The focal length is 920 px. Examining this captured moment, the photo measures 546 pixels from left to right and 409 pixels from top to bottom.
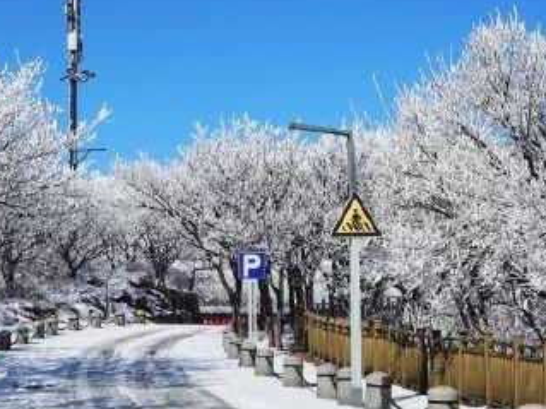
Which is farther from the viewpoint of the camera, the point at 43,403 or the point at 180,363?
the point at 180,363

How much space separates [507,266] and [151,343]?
1729 centimetres

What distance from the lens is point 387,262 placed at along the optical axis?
21.9m

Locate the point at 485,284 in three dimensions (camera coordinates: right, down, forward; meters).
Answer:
(4.65, 1.77, 20.87)

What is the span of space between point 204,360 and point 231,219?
10.9 meters

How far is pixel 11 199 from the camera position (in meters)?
21.6

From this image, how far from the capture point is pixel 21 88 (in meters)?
23.8

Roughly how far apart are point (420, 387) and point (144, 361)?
9.20 m

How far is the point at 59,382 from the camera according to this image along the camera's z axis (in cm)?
2040

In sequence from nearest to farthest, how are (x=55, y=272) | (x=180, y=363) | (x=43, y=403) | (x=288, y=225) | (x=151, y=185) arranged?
(x=43, y=403)
(x=180, y=363)
(x=288, y=225)
(x=151, y=185)
(x=55, y=272)

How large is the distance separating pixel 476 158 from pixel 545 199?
249cm

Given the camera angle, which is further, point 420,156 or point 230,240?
point 230,240

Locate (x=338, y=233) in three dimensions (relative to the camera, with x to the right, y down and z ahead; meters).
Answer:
(1.16, 0.52, 16.81)

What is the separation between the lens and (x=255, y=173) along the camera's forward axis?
1563 inches

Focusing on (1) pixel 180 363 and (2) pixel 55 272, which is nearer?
(1) pixel 180 363

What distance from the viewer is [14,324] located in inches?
1731

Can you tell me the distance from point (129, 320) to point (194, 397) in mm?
37482

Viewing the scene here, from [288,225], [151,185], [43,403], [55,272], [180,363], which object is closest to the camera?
[43,403]

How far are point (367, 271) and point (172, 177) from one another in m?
26.1

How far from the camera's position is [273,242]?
116 ft

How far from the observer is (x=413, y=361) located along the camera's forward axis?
20.1 meters

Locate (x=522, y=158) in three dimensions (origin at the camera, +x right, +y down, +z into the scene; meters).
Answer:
(5.13, -0.96, 19.60)

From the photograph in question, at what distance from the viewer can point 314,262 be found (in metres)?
37.4
